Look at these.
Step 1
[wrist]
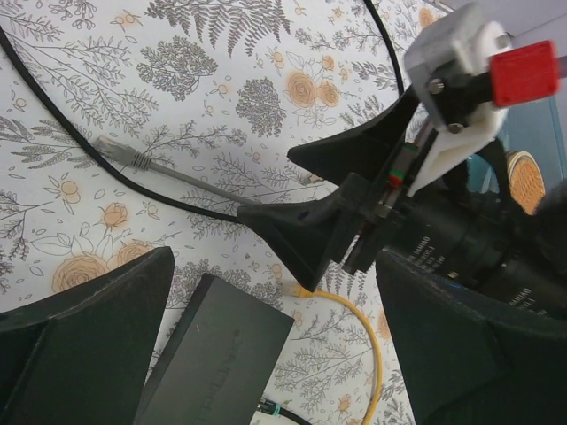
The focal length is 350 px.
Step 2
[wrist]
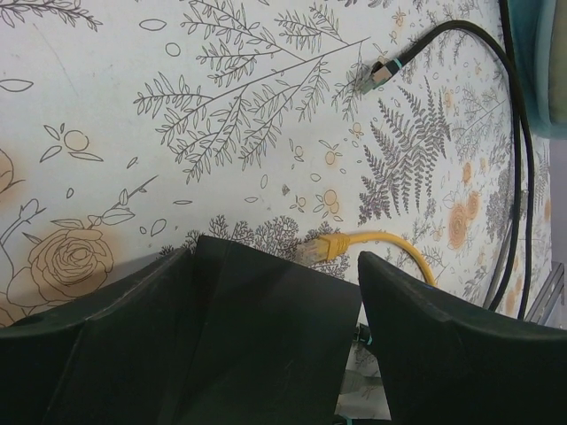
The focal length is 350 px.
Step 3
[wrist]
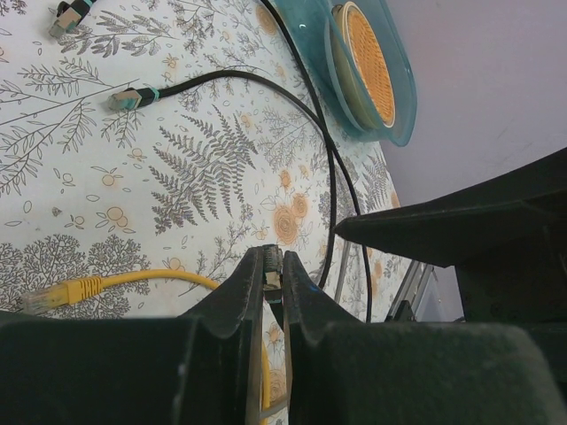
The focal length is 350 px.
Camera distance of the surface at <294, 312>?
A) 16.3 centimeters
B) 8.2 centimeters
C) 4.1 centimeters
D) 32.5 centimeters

B)

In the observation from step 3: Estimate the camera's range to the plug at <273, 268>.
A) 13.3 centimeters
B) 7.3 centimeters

A)

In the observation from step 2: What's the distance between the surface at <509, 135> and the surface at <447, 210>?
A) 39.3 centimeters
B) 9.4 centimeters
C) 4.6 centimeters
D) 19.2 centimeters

D)

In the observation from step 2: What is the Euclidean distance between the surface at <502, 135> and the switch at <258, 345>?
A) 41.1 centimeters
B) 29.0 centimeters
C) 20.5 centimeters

A)

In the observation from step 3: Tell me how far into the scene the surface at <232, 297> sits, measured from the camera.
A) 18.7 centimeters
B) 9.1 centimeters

B)

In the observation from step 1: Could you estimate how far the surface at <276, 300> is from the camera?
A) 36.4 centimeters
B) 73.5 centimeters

A)

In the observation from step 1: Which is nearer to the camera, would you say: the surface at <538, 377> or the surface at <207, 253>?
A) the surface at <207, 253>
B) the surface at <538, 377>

B)

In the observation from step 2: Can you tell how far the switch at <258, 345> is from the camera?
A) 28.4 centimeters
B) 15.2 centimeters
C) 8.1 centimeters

B)

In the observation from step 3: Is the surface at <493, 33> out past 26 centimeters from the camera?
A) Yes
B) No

A)

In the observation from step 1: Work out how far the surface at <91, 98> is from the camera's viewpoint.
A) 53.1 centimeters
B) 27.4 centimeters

B)

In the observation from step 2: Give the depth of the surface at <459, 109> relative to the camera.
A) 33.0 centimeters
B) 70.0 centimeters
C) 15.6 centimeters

A)

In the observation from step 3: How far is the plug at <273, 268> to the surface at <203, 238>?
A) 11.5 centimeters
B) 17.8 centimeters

B)

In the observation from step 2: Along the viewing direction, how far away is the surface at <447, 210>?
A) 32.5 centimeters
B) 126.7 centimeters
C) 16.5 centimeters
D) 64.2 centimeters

A)

